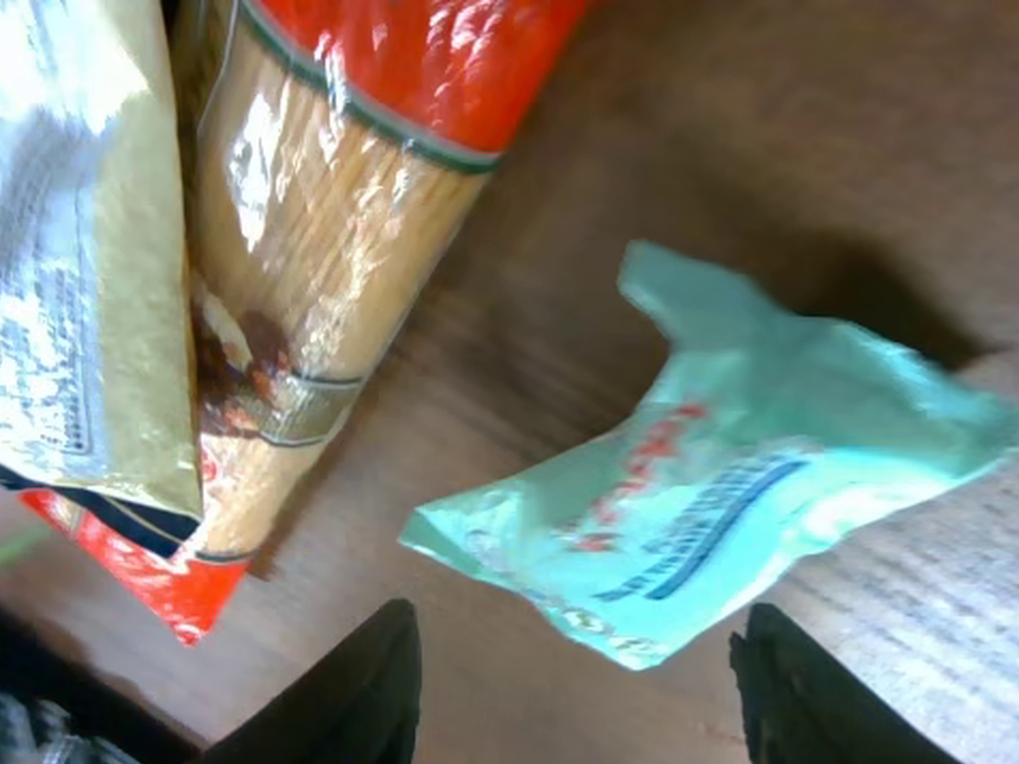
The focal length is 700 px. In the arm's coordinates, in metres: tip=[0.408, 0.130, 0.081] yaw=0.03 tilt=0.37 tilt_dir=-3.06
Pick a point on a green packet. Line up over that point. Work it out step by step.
Green packet: at (795, 431)
Going straight down, the gripper lands at: (653, 493)
Error right in the picture: about 0.022 m
Error up in the picture: about 0.014 m
Picture right, in the arm's axes = (cos(yaw), sin(yaw)) = (cos(0.03), sin(0.03)) = (1.000, 0.030)
Picture up, in the arm's axes = (-sin(yaw), cos(yaw)) = (-0.030, 1.000)
Move = error right * picture right + error up * picture up = 0.022 * (1.000, 0.030) + 0.014 * (-0.030, 1.000) = (0.022, 0.015) m
Goal = tip + move = (0.408, 0.130) + (0.022, 0.015) = (0.430, 0.145) m
Length of the move = sqrt(0.022^2 + 0.015^2) = 0.027 m
Lined up before the move (within 0.02 m)? 0.027 >= 0.02, so no
